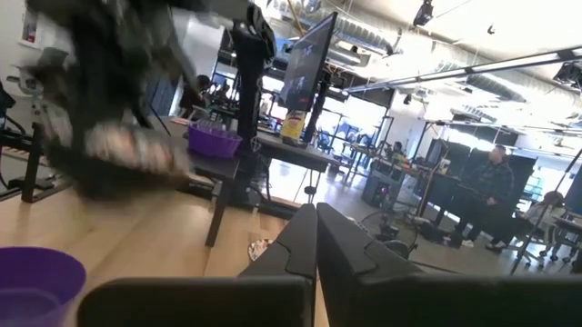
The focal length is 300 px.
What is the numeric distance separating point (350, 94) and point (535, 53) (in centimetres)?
223.0

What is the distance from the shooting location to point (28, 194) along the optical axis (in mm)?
486

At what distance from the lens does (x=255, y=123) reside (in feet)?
2.327

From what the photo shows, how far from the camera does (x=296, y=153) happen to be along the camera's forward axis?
3.795 feet

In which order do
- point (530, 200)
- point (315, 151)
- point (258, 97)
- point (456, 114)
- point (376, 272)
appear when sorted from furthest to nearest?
1. point (456, 114)
2. point (530, 200)
3. point (315, 151)
4. point (258, 97)
5. point (376, 272)

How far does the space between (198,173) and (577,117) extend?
5345mm

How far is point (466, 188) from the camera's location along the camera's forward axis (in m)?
3.765

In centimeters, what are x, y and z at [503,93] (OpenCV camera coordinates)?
(300.3, -101.6, 409.8)

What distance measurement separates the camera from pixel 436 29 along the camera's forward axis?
3701mm

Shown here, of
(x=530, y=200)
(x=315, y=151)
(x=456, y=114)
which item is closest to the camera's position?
(x=315, y=151)

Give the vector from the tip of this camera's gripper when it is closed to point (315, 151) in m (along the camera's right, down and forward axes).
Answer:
(0.104, -0.080, 1.140)

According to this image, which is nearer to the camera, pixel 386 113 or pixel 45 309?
pixel 45 309

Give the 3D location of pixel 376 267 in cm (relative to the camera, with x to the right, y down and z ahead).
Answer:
(1.9, 2.1, 6.2)

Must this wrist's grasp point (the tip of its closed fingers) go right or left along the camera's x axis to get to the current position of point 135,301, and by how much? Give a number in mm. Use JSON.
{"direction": "left", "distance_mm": 29}

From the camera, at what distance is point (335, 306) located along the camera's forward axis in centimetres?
7.9

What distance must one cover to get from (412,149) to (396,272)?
181.54 inches

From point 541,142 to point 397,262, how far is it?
5.236 meters

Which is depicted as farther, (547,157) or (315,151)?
(547,157)

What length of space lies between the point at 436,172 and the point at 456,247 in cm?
95.8

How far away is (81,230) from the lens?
1.495ft

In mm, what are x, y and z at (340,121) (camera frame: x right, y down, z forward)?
(801, -680, 4523)

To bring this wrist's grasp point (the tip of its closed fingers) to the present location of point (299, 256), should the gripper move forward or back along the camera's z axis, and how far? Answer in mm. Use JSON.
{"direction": "back", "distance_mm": 43}

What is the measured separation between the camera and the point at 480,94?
4.253 m

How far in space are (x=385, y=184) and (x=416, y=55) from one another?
5.824 feet

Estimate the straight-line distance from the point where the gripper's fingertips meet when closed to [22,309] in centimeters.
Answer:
35.3

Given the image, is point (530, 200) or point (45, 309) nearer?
point (45, 309)

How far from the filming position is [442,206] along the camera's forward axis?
3.800m
